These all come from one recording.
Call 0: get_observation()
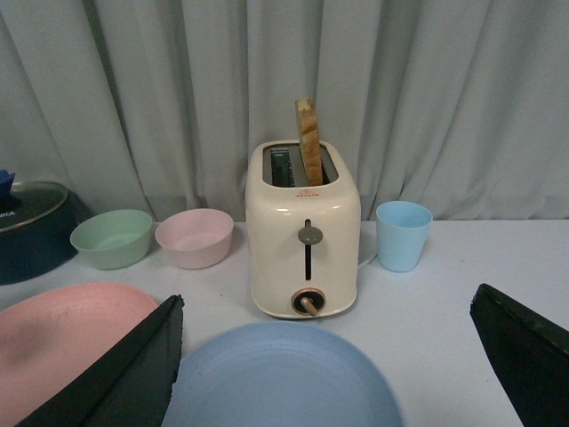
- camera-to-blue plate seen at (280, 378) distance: 0.358 m
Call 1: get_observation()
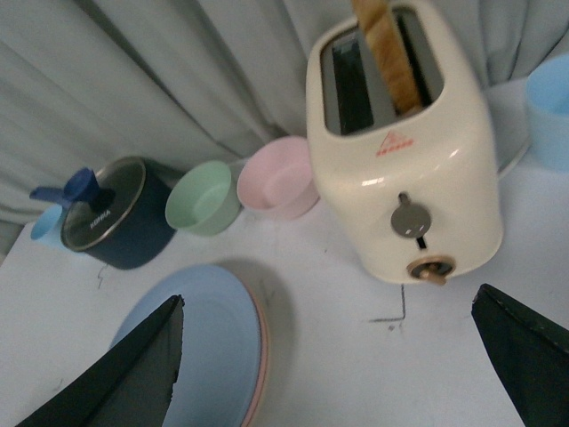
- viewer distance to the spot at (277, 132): 0.496 m
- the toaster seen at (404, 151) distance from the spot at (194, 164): 0.412 m
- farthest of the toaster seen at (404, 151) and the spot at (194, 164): the spot at (194, 164)
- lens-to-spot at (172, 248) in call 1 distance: 0.543 m
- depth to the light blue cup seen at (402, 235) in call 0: 0.467 m
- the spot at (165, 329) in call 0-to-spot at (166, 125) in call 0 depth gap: 0.419 m
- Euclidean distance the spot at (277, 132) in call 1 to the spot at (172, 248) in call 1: 0.238 m
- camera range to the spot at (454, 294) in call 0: 0.467 m
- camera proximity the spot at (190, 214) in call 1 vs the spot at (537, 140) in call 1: the spot at (537, 140) in call 1
